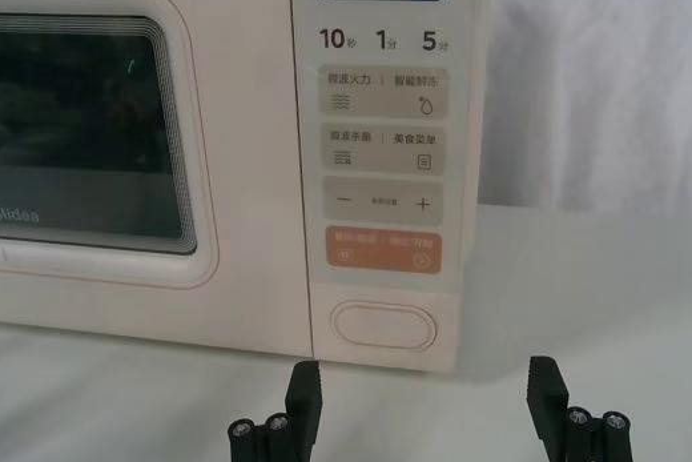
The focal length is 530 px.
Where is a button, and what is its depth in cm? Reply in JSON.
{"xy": [383, 325], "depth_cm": 28.2}
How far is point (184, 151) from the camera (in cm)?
26.4
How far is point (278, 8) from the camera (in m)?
0.227
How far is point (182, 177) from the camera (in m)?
0.271
